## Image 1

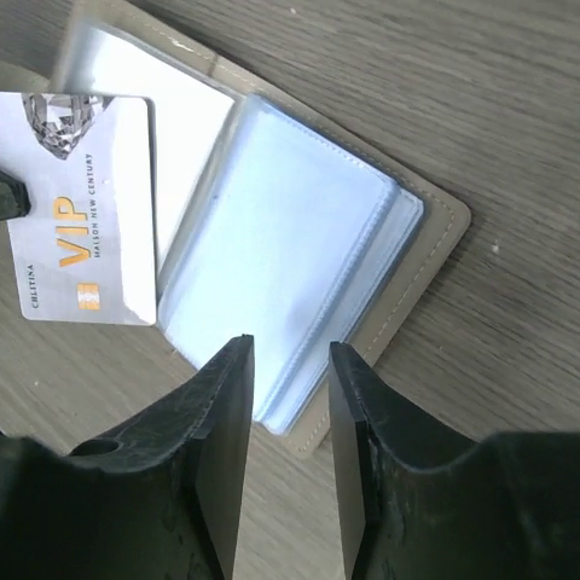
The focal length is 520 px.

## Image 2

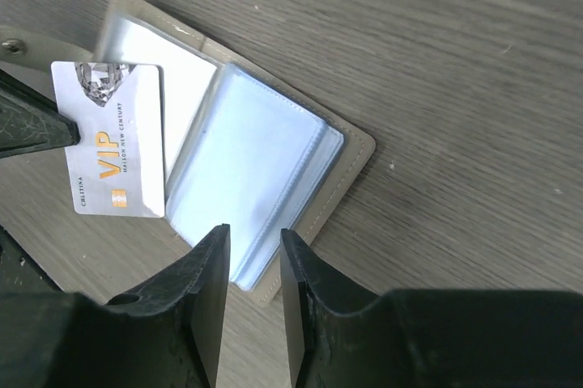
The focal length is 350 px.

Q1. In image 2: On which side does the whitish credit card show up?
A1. left

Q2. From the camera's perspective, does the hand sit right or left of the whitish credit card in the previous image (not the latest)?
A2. right

